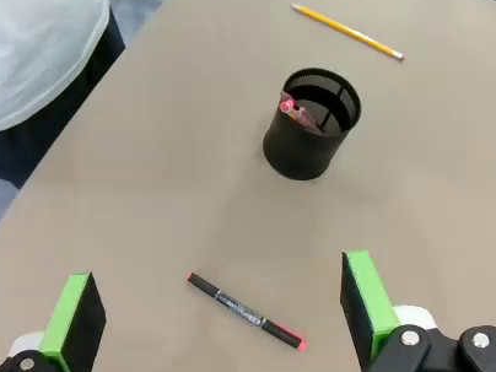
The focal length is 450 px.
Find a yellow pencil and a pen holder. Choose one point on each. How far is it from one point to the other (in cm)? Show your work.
Yellow pencil: pixel (338, 26), depth: about 61.8 cm
Pen holder: pixel (300, 152), depth: about 45.7 cm
Gap across the image: about 20.6 cm
Depth gap = 61.8 - 45.7 = 16.1 cm
Total distance = sqrt(gap across the image^2 + depth gap^2) = sqrt(20.6^2 + 16.1^2) = 26.1 cm
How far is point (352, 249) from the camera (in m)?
0.465
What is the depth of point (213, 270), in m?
0.442
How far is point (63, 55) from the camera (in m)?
0.627
